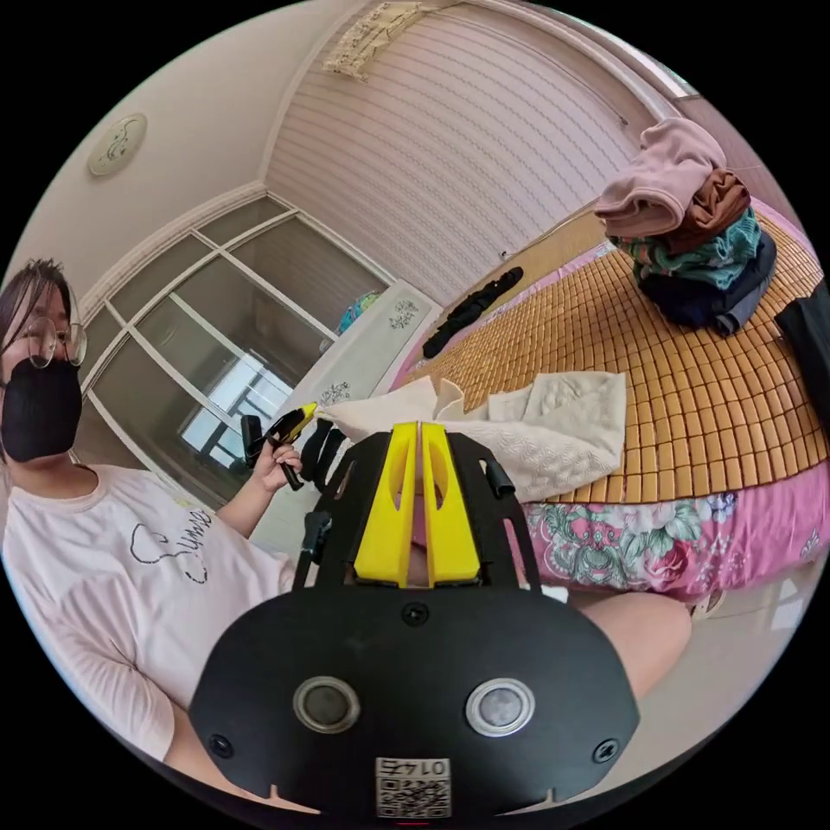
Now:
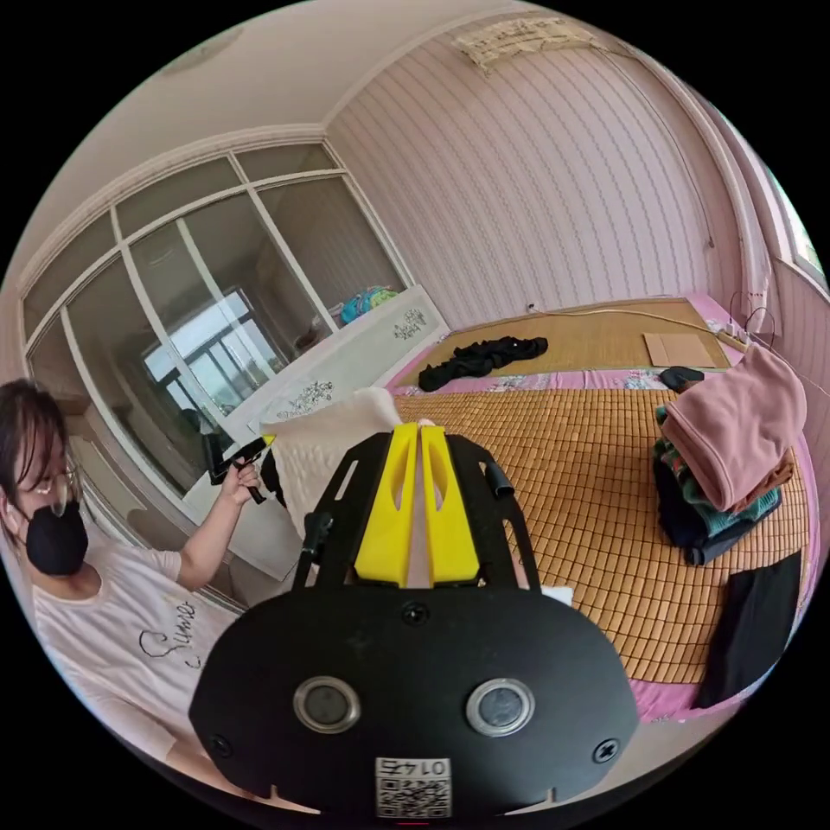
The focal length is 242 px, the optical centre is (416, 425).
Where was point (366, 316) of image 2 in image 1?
[360, 319]
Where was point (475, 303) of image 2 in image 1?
[455, 274]
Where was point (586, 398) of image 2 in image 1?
[563, 283]
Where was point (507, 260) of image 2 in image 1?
[464, 223]
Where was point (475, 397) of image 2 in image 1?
[471, 336]
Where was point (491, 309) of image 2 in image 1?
[470, 272]
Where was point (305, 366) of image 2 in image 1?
[318, 374]
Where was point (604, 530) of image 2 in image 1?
[616, 355]
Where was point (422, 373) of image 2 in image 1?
[424, 345]
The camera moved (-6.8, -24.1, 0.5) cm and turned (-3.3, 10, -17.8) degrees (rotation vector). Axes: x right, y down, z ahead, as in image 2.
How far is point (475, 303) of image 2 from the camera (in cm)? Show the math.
In image 1: (455, 274)
Lens distortion: too large to triangulate
Depth by eye ~ 158.0 cm
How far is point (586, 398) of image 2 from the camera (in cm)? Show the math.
In image 1: (563, 283)
Lens distortion: too large to triangulate
Depth by eye ~ 64.2 cm
